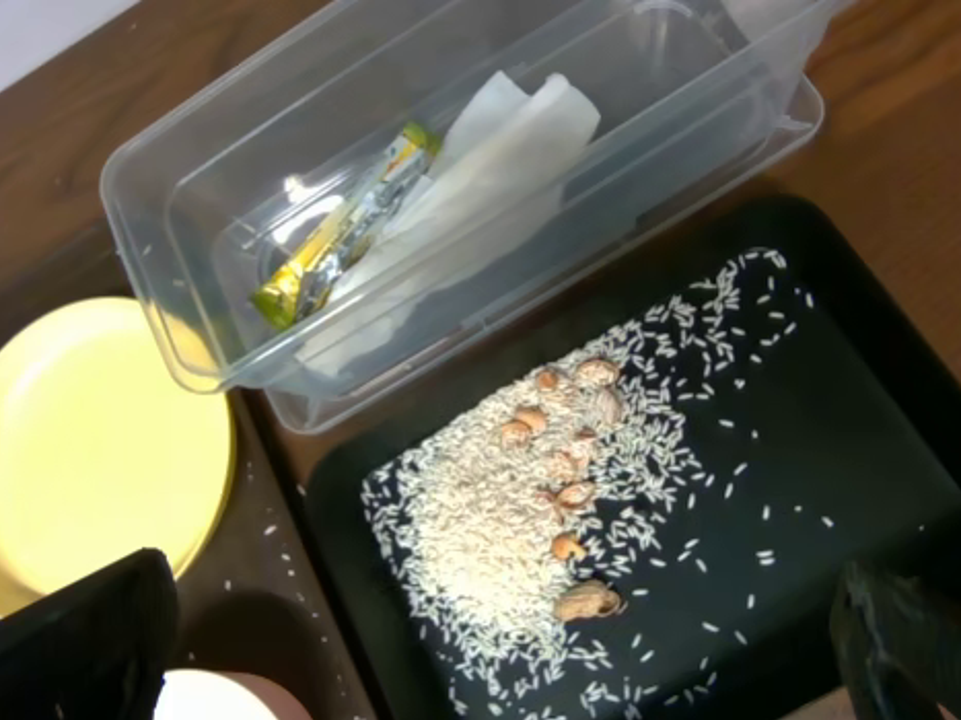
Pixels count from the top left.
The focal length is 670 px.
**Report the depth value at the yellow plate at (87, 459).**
384mm

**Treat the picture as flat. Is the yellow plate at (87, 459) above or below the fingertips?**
above

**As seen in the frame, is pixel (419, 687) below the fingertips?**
yes

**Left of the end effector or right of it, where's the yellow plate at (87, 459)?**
left

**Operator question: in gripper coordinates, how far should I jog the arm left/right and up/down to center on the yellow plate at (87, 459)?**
left 238mm and down 137mm

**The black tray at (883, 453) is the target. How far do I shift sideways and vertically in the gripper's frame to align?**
right 172mm and down 87mm

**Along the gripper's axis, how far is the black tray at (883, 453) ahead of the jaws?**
184mm

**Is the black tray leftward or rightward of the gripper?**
right

